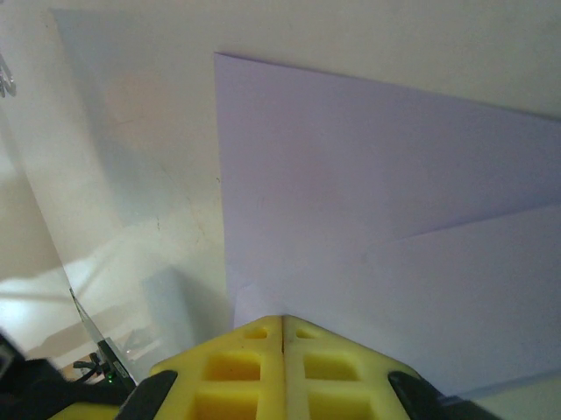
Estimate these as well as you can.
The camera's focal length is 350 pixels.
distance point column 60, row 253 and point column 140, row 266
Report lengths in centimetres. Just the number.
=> 50.7
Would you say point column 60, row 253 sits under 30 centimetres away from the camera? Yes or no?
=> no
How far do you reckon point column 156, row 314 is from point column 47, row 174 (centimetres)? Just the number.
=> 26.5
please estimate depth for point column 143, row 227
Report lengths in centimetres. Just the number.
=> 16.8
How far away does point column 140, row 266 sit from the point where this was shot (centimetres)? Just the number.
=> 19.7
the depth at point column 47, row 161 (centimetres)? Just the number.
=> 34.2
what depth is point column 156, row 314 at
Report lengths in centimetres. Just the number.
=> 20.7
